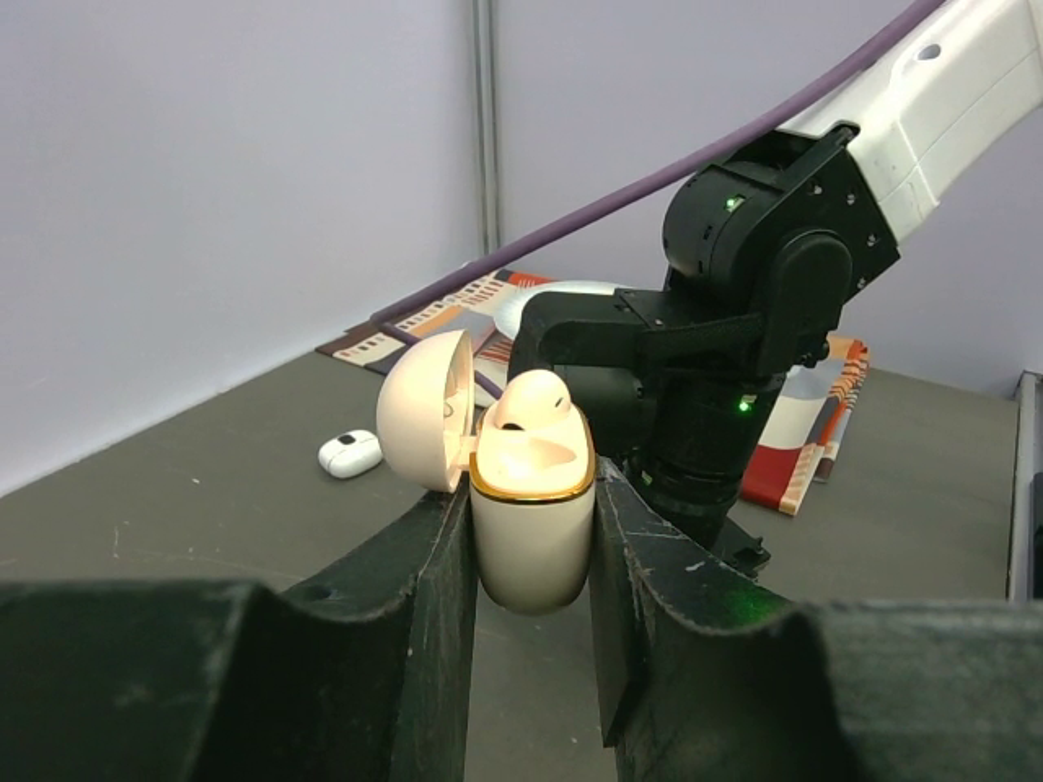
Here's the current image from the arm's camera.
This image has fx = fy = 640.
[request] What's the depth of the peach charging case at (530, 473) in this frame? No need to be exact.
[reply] Around 11 centimeters
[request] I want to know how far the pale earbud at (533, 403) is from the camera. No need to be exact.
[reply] Around 13 centimeters
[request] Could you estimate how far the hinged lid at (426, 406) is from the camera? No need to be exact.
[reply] Around 10 centimeters
